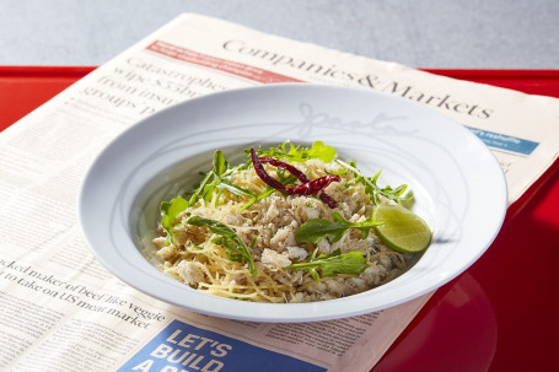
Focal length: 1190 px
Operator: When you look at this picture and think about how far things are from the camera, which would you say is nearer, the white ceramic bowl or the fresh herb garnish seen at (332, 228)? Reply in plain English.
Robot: the fresh herb garnish
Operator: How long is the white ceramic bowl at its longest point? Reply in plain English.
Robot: Around 29.5cm, longest side.
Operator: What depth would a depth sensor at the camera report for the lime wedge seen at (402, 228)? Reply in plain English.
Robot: Approximately 76.9cm.
